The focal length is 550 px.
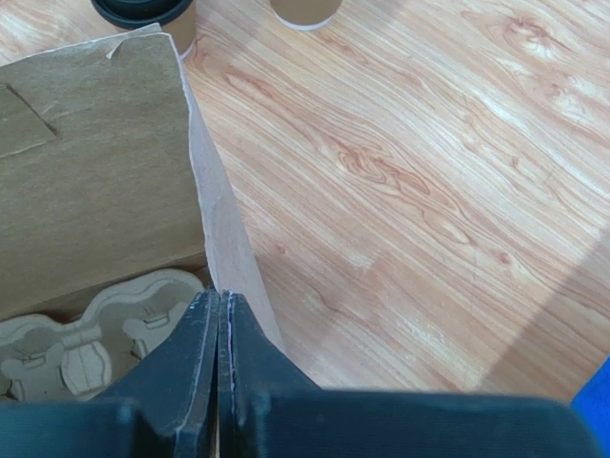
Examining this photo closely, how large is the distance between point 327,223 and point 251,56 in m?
0.17

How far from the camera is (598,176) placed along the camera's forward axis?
0.50 m

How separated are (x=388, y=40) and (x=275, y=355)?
468 millimetres

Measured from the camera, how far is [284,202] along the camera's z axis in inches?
18.79

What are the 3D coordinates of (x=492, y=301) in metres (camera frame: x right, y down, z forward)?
(0.149, 0.059, 0.472)

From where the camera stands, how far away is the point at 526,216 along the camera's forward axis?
0.49m

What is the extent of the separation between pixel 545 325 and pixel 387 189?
6.51 inches

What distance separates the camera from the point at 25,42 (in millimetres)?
492

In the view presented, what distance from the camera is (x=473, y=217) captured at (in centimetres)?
48.7

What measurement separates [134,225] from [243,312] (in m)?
0.18

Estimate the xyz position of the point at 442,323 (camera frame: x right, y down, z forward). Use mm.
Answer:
(109, 77, 465)

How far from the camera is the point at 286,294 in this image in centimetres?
46.0

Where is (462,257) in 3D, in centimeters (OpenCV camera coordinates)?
(12.7, 2.4, 47.8)

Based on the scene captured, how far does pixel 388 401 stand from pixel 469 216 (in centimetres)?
47.0

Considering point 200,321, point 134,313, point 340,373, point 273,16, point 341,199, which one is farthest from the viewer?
point 273,16

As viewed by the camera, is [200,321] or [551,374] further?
[551,374]

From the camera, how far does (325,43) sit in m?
0.51

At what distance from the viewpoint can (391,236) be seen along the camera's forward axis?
47.8 centimetres

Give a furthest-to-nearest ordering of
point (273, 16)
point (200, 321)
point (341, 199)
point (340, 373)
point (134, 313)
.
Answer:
point (273, 16) > point (341, 199) > point (340, 373) > point (134, 313) > point (200, 321)

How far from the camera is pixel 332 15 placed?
1.663ft

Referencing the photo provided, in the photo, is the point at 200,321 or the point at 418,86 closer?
the point at 200,321

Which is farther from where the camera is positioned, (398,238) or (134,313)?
(398,238)
